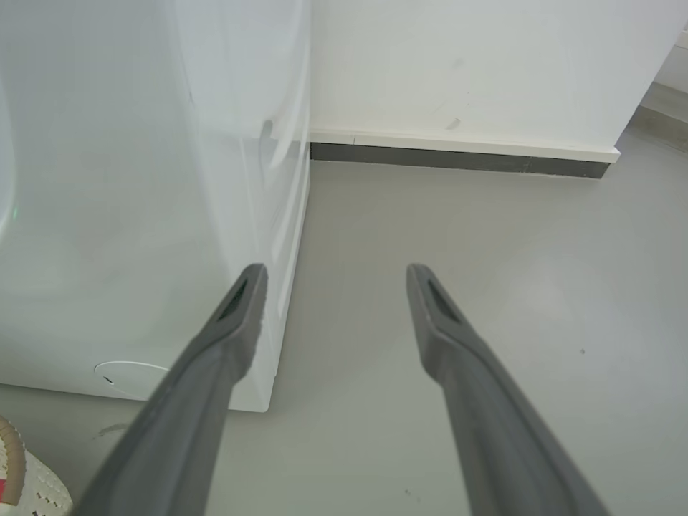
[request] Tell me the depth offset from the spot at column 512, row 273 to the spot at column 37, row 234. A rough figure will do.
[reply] -42 centimeters
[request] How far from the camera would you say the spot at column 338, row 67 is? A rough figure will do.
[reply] 70 centimeters
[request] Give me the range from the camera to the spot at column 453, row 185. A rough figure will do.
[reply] 79 centimeters
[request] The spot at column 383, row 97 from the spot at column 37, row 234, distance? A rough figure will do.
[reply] 68 centimeters
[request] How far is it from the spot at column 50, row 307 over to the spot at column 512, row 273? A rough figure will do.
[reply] 63 centimeters
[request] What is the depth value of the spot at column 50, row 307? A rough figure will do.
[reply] 26 centimeters
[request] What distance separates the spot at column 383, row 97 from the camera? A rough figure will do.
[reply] 74 centimeters
